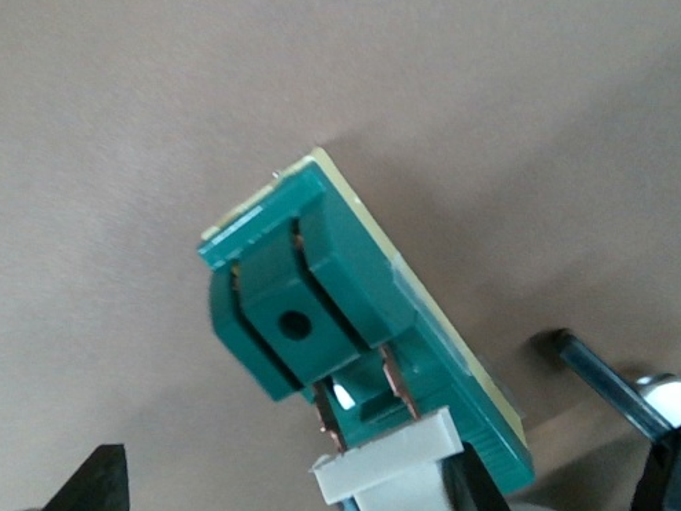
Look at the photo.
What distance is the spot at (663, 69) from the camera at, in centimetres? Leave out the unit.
14.8
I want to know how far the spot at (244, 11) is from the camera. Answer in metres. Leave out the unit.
0.152
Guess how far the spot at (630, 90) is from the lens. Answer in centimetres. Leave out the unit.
15.1
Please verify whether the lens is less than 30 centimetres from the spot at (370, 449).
yes
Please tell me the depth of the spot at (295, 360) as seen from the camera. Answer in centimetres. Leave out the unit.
13.7
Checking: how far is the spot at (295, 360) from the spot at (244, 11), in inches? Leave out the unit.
3.9
